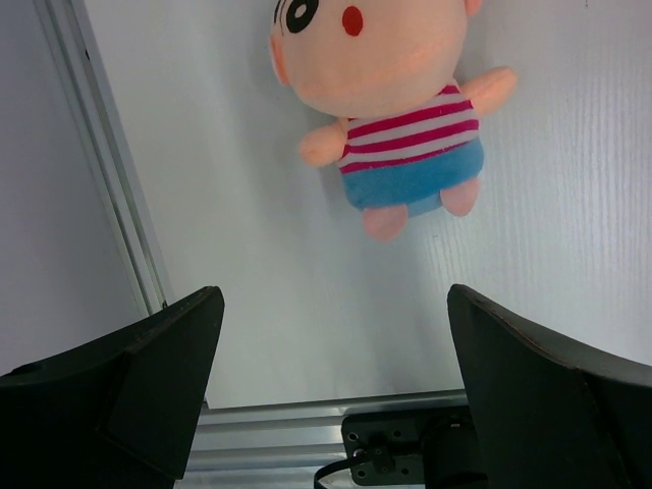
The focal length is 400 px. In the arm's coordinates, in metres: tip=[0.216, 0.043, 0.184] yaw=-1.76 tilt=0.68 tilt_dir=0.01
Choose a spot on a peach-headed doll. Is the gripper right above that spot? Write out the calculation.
Peach-headed doll: pixel (372, 63)
Spot straight below the gripper: (364, 240)
Gap right in the image: about 0.007 m
Gap up in the image: about 0.098 m
Image right, in the arm's axes = (cos(yaw), sin(yaw)) = (cos(-1.76), sin(-1.76)) = (-0.188, -0.982)
Image up, in the arm's axes = (-sin(yaw), cos(yaw)) = (0.982, -0.188)
Move = gap right * image right + gap up * image up = 0.007 * (-0.188, -0.982) + 0.098 * (0.982, -0.188) = (0.095, -0.025) m
Target = tip + move = (0.216, 0.043) + (0.095, -0.025) = (0.311, 0.018) m
Distance to move = sqrt(0.095^2 + (-0.025)^2) = 0.098 m
Lined up (within 0.02 m)? 0.098 >= 0.02, so no
